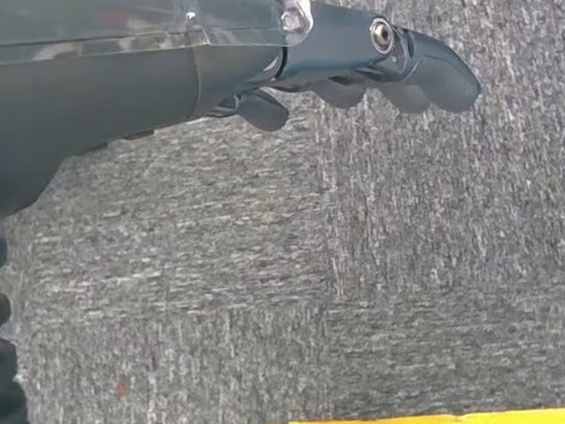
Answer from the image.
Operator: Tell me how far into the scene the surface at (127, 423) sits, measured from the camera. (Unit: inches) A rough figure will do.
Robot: 25
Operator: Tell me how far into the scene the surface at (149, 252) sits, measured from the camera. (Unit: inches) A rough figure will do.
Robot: 26
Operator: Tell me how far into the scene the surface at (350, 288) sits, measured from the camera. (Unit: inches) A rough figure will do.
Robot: 23
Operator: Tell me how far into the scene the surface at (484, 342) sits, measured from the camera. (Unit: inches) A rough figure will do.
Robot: 20
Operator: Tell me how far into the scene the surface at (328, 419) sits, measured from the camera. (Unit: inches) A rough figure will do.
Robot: 22
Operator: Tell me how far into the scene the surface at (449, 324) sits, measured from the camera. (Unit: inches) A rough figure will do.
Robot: 21
